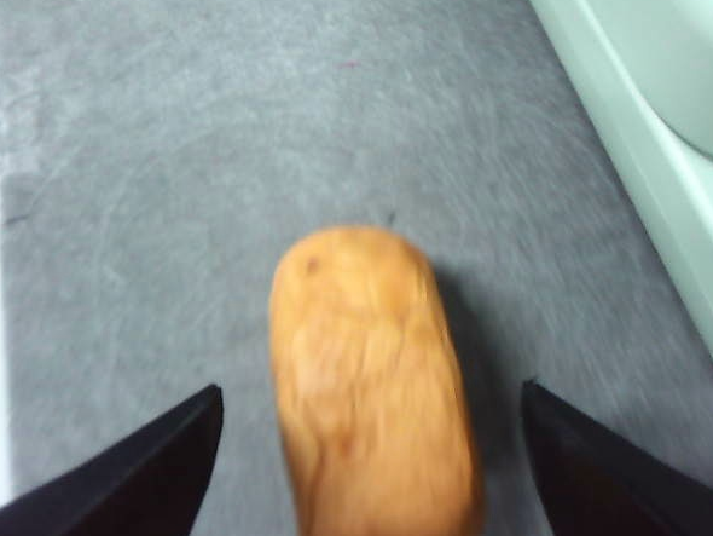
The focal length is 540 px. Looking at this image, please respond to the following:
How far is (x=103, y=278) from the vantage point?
0.199 meters

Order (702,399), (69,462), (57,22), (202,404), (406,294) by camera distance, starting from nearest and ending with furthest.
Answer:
(202,404) < (406,294) < (702,399) < (69,462) < (57,22)

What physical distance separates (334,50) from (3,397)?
175 mm

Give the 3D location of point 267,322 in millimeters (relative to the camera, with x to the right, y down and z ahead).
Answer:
(-30, 18, 184)

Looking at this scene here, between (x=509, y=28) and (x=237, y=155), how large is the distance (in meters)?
0.116

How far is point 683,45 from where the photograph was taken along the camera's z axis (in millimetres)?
111

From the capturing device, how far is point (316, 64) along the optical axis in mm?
219

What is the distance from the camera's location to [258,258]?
0.633ft

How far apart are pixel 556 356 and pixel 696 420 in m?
0.041

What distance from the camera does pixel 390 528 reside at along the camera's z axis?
0.116 meters

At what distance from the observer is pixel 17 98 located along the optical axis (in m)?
0.236

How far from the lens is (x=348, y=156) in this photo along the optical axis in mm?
202

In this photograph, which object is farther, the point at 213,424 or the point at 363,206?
the point at 363,206

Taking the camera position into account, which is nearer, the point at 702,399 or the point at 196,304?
the point at 702,399

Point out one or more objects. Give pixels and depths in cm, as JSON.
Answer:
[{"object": "potato", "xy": [374, 395], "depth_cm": 12.4}]

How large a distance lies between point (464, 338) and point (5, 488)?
0.509 ft

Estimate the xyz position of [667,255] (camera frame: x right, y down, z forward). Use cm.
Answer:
(8.0, -0.3, 13.9)

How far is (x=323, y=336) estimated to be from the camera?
130 millimetres
